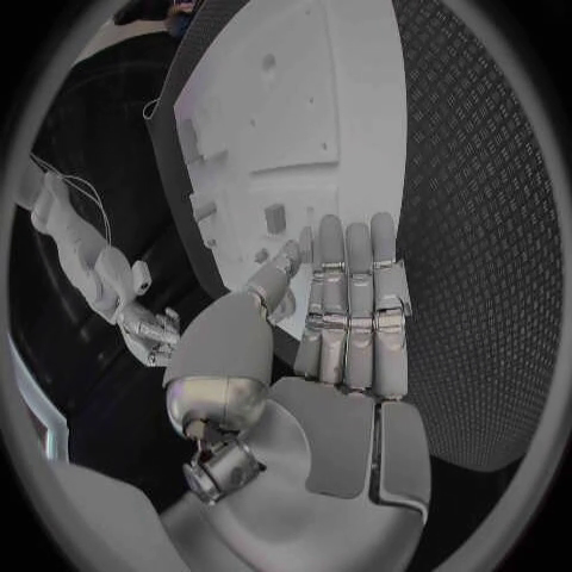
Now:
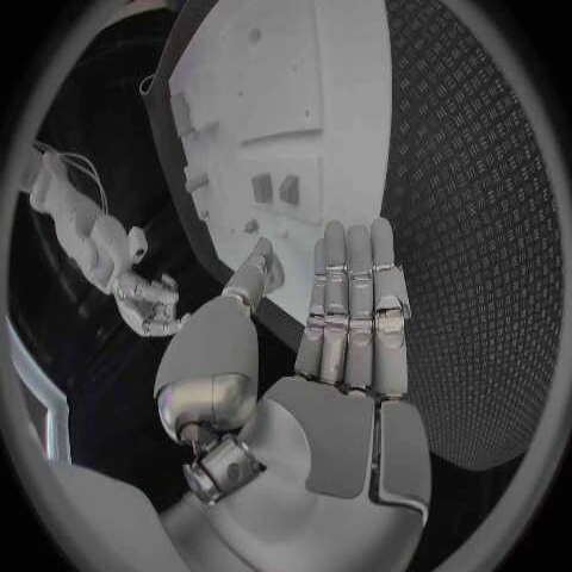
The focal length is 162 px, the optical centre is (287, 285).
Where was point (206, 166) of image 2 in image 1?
[214, 194]
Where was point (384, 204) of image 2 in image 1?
[398, 232]
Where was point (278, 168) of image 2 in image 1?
[291, 199]
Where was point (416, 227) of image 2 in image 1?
[428, 251]
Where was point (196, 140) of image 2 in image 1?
[203, 167]
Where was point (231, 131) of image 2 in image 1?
[241, 161]
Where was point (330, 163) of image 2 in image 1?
[345, 194]
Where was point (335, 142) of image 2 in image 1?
[350, 174]
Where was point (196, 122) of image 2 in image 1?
[203, 149]
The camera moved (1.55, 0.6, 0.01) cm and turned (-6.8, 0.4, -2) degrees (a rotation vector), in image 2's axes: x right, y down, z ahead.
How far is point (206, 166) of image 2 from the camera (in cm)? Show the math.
In image 1: (214, 194)
Lens distortion: too large to triangulate
Depth ≈ 21.8 cm
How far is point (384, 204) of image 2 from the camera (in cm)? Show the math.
In image 1: (398, 232)
Lens distortion: too large to triangulate
Depth ≈ 10.9 cm
